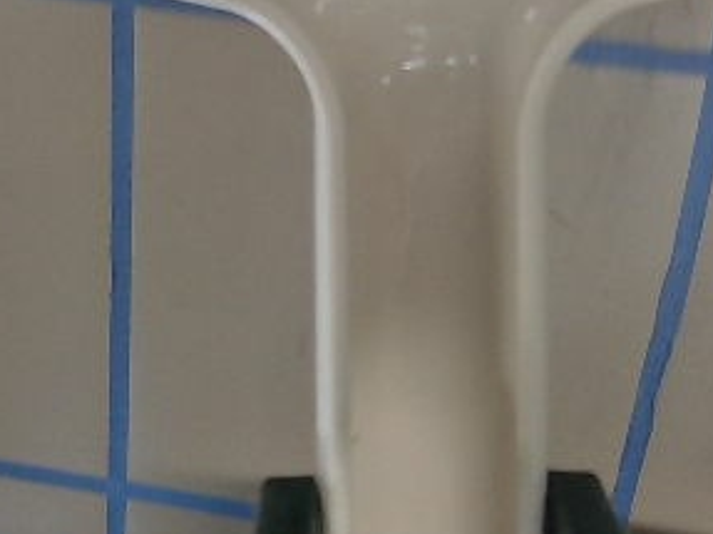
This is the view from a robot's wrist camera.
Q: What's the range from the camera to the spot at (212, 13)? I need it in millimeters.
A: approximately 471 millimeters
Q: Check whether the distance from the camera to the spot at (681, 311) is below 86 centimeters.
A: yes
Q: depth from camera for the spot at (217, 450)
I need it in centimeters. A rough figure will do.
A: approximately 55 centimeters
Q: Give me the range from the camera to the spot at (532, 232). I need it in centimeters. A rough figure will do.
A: approximately 15 centimeters
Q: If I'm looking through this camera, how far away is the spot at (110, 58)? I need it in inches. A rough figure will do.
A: approximately 19 inches
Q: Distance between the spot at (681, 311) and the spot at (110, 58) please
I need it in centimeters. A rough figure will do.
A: approximately 26 centimeters
